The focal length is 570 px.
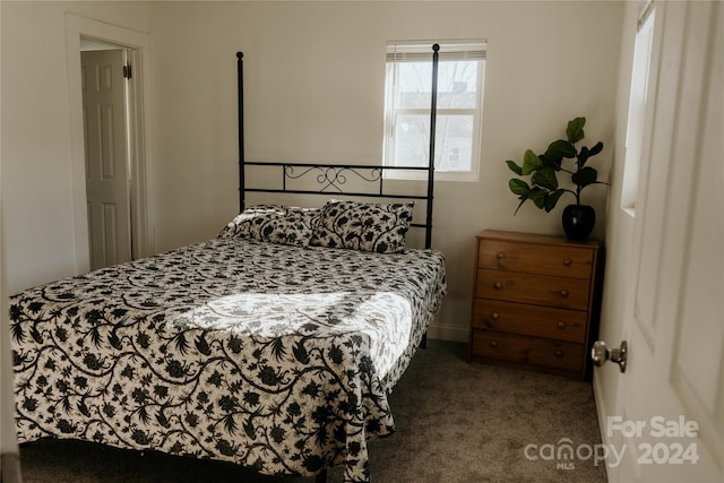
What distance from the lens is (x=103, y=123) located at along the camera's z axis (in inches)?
170

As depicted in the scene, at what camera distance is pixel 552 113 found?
11.3 ft

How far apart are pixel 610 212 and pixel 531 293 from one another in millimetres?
615

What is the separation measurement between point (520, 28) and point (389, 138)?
1047 millimetres

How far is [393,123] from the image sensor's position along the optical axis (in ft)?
12.5

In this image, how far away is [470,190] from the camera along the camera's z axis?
145 inches

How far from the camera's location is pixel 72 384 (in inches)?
76.5

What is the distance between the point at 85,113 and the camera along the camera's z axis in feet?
14.3

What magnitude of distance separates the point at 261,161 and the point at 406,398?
206 centimetres

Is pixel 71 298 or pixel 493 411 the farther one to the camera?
pixel 493 411

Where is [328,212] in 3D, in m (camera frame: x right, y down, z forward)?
(-0.21, -0.19, 3.59)

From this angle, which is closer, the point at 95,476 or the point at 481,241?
the point at 95,476

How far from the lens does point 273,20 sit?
12.9 feet

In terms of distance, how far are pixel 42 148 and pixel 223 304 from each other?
6.78ft

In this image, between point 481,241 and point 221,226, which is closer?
point 481,241

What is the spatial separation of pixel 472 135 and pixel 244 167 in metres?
1.63

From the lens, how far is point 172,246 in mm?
4426

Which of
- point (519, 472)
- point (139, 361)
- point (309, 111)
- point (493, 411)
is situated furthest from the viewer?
point (309, 111)

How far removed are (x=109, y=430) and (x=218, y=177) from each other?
8.37ft

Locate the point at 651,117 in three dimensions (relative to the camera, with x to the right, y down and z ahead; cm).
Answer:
(51, -22, 101)

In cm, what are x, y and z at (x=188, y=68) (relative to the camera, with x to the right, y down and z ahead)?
(-127, -126, 416)

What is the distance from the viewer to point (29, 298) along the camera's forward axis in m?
2.06

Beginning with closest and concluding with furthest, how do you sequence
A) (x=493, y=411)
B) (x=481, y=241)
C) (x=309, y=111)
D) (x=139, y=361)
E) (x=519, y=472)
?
(x=139, y=361) < (x=519, y=472) < (x=493, y=411) < (x=481, y=241) < (x=309, y=111)
